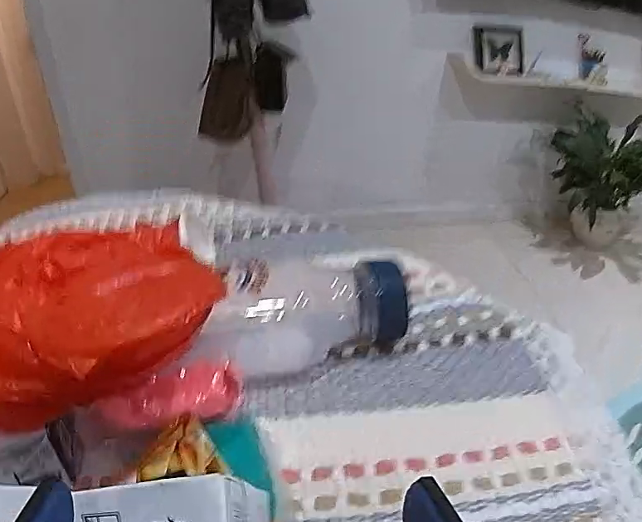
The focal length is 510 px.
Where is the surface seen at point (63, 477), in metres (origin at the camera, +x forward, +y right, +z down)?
(0.176, -0.105, 0.086)

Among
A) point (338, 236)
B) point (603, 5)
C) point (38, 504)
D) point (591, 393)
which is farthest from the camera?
point (603, 5)

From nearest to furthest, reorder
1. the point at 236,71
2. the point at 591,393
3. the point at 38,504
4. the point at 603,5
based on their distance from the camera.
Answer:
1. the point at 38,504
2. the point at 591,393
3. the point at 236,71
4. the point at 603,5

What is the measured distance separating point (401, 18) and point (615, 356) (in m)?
1.228

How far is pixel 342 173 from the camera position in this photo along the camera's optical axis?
184.1 centimetres

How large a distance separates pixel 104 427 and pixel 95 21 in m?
1.707

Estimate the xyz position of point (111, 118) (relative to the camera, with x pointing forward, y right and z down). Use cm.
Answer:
(165.4, -70.9, -52.9)

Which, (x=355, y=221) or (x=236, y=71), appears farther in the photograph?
(x=355, y=221)

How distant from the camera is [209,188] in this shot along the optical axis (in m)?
1.821

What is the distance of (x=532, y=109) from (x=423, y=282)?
175.4 centimetres

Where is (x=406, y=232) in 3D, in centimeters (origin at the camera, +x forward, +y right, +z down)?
(189.1, 31.6, -11.0)

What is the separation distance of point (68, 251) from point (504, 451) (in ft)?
0.624

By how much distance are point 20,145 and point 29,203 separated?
555 mm

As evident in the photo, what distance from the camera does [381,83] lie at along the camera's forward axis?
5.537 feet

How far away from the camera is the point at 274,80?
1.398 meters

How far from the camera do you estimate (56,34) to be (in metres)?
1.472

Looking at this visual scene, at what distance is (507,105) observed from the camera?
1.750 m

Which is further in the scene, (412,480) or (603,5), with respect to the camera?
(603,5)

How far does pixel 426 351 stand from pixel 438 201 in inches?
68.63

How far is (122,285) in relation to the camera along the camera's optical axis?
0.149 m

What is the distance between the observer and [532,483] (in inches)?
7.13

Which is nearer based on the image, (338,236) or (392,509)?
(392,509)

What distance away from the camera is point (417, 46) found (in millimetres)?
1631
